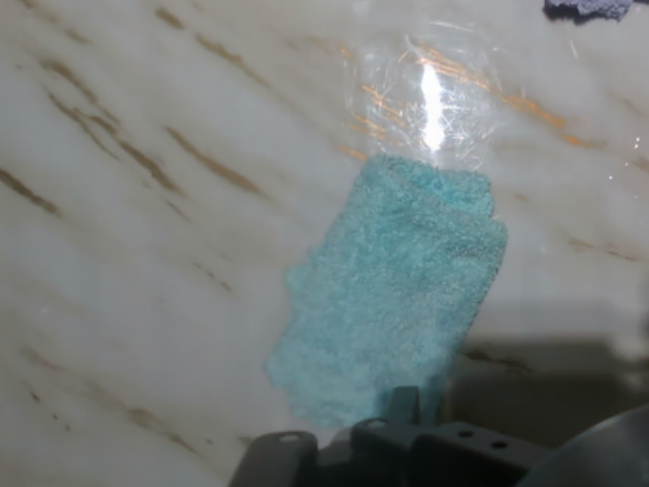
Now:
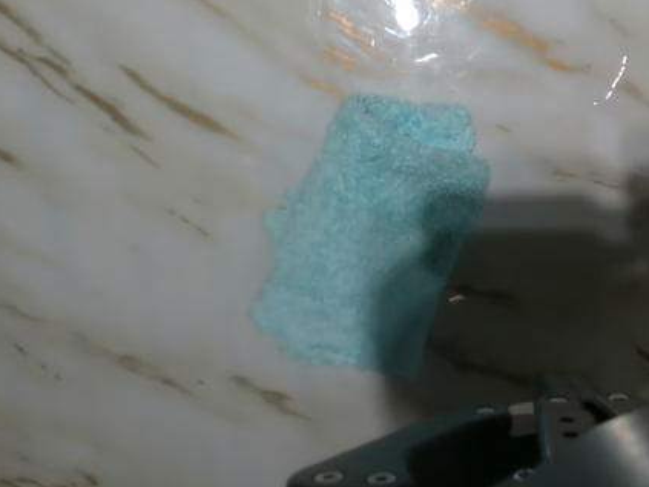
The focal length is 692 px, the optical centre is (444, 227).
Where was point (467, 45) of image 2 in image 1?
[488, 119]
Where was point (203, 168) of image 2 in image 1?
[232, 224]
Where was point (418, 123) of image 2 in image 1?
[439, 186]
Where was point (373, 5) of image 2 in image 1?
[403, 80]
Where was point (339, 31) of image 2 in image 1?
[370, 102]
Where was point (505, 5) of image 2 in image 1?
[525, 84]
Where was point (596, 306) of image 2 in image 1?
[611, 380]
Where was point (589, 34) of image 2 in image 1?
[605, 113]
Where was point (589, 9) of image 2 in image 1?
[605, 91]
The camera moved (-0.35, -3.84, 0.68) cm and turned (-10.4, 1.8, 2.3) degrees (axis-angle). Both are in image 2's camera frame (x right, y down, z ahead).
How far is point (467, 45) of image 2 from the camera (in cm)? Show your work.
In image 1: (488, 119)
Lens distortion: small
Without the rotation = (488, 119) rotated by (10.4, -1.8, -2.3) degrees = (461, -16)
Shift in y = -16 - 45 = -61 px
Pixels from centre = -16 - 227 = -243 px
Depth = (focal length × move down - pixels from centre × move ahead) / shift = (692 × (-3.84) - (-243) × 0.68) / (-61) = (-2657.28 - (-165.24)) / (-61) = -2492.04 / (-61) = 40.9 cm
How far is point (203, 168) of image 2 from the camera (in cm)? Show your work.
In image 1: (232, 224)
Lens distortion: small
Without the rotation = (232, 224) rotated by (10.4, -1.8, -2.3) degrees = (202, 106)
Shift in y = 106 - 168 = -62 px
Pixels from centre = 106 - 227 = -121 px
Depth = (focal length × move down - pixels from centre × move ahead) / shift = (692 × (-3.84) - (-121) × 0.68) / (-62) = (-2657.28 - (-82.28)) / (-62) = -2575 / (-62) = 41.5 cm
